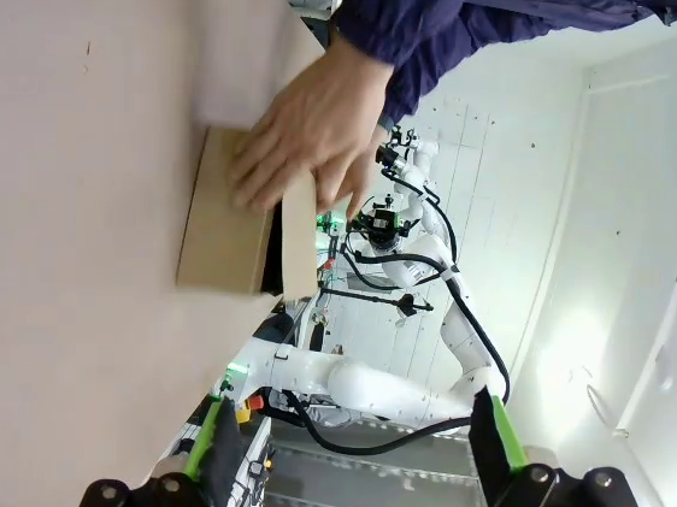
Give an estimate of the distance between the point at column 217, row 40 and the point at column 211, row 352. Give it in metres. 0.415 m
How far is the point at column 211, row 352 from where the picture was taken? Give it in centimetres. 59.6 cm
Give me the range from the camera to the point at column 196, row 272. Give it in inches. 17.6 in
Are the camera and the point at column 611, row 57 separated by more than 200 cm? yes
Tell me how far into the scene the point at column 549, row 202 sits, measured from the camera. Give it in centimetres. 327.0 cm
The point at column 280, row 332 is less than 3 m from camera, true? yes
